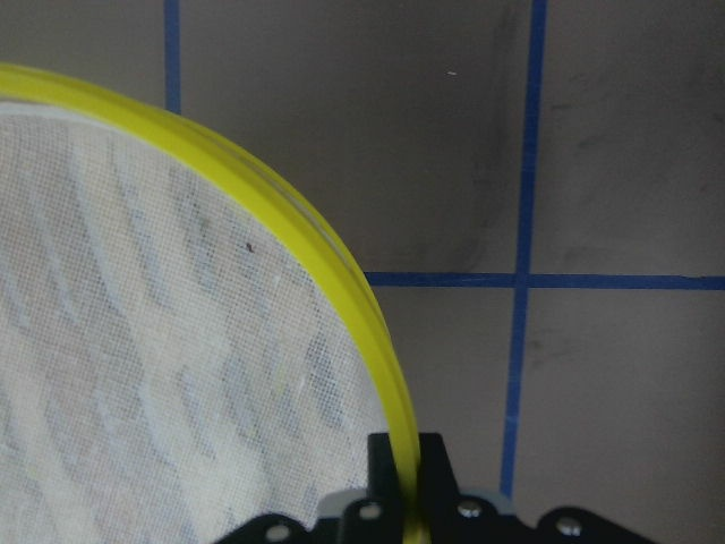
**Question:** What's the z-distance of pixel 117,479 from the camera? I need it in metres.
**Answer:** 0.18m.

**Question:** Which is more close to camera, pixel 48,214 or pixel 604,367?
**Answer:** Pixel 48,214.

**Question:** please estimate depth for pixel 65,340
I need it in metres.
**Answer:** 0.17m.

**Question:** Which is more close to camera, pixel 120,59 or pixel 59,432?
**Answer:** Pixel 59,432.

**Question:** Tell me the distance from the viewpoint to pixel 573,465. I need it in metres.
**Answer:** 0.40m.

